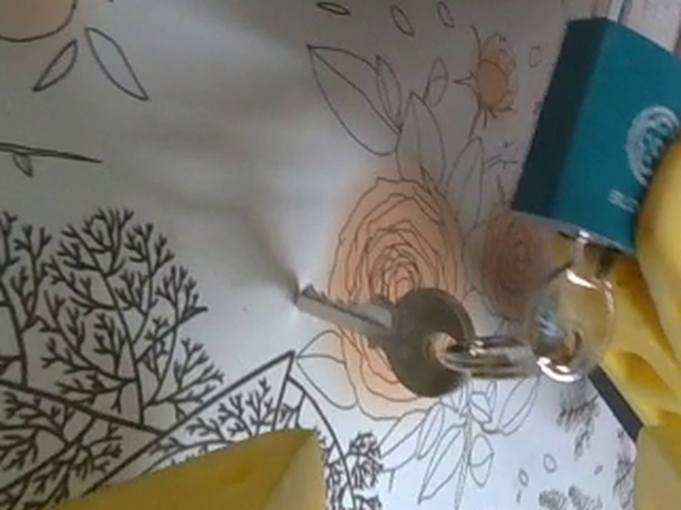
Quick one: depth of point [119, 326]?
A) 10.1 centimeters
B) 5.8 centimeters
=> A) 10.1 centimeters
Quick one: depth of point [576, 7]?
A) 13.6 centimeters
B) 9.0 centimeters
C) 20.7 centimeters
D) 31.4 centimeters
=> C) 20.7 centimeters
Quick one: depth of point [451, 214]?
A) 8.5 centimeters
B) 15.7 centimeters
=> B) 15.7 centimeters
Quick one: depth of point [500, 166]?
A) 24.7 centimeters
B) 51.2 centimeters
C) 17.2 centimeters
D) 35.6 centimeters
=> C) 17.2 centimeters
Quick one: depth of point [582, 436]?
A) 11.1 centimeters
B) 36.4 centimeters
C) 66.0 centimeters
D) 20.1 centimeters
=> D) 20.1 centimeters
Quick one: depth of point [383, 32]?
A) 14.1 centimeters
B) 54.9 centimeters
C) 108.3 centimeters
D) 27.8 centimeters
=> A) 14.1 centimeters
